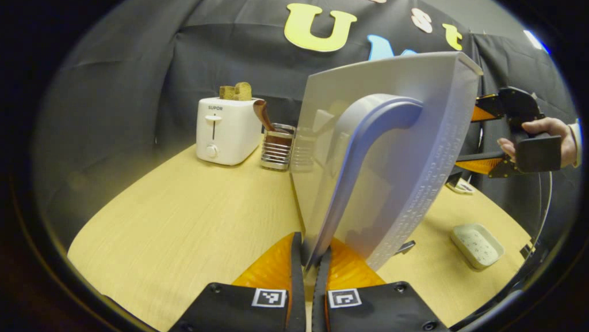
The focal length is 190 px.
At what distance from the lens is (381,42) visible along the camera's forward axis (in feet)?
2.233

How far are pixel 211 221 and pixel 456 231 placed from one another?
0.491 meters

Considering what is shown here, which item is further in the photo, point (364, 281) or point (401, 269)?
point (401, 269)

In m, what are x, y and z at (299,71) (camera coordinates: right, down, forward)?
(0.016, -0.496, 0.748)

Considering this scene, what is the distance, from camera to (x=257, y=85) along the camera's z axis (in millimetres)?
748

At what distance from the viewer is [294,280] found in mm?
79

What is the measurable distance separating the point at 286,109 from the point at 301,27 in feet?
1.559

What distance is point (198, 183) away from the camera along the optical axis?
348mm

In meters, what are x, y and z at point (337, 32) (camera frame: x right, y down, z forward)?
(0.196, -0.737, 0.652)

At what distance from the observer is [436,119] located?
6.2 centimetres

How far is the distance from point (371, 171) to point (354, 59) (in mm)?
907

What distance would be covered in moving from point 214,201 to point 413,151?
0.318 metres

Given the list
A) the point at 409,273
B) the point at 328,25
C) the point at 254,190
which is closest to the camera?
the point at 409,273

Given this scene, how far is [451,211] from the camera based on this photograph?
1.249 feet

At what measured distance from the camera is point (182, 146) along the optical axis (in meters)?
0.797

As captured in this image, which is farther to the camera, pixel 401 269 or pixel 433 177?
pixel 401 269

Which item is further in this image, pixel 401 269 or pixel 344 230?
pixel 401 269

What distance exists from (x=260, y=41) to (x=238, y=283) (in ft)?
3.024

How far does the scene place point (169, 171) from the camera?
363 mm

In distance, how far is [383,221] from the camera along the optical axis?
9.7 cm

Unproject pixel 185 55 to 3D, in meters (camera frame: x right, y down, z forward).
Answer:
(-0.529, -0.581, 0.598)

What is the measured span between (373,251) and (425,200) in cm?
5.2

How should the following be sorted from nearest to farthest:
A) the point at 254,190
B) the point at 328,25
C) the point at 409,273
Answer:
the point at 409,273, the point at 254,190, the point at 328,25
